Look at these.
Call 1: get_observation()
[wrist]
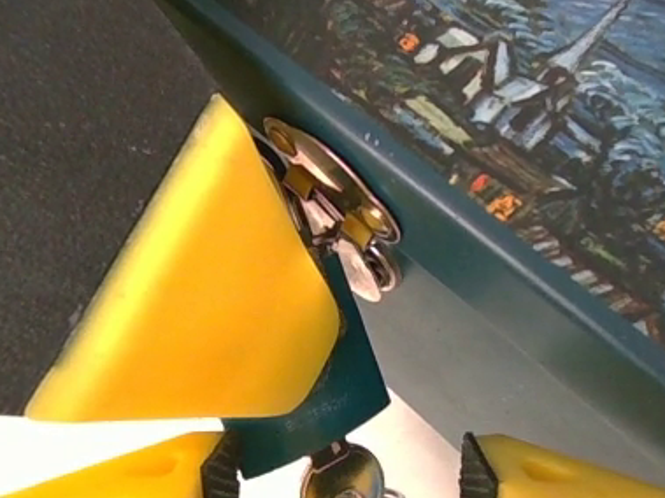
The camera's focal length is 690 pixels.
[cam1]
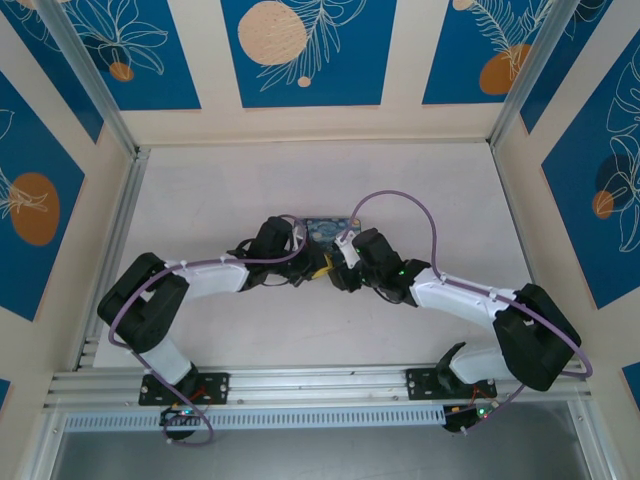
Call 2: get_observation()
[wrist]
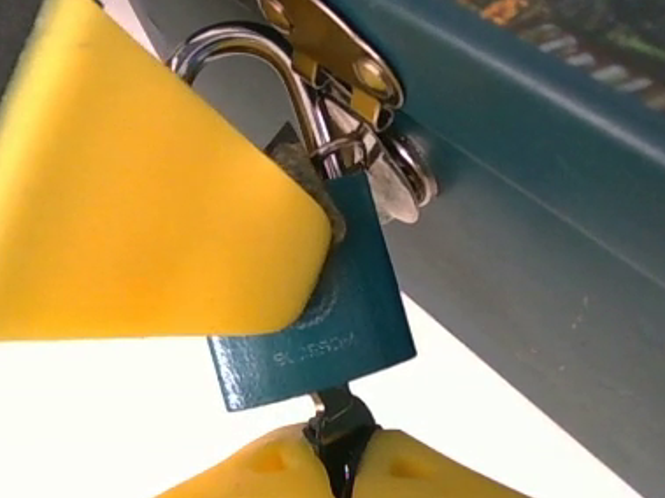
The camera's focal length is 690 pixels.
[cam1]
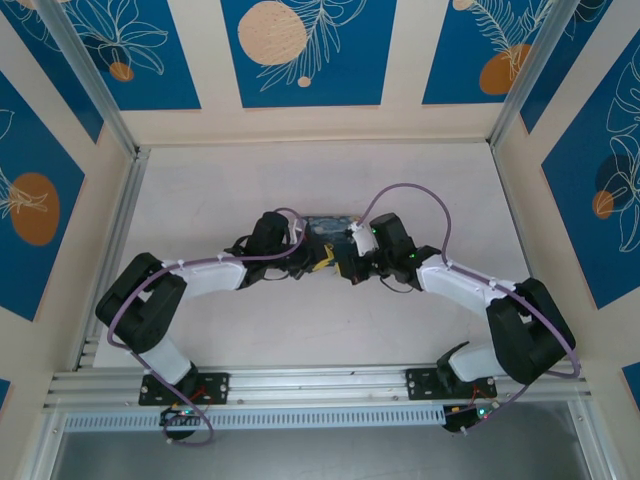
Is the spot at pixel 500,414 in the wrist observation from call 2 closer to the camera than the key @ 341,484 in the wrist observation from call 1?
No.

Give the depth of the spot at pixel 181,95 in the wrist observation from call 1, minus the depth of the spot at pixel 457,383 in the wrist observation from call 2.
-11.2 centimetres.

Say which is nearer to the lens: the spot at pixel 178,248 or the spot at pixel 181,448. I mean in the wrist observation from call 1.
The spot at pixel 178,248.

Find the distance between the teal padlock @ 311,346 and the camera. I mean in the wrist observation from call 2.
~8.6 centimetres.

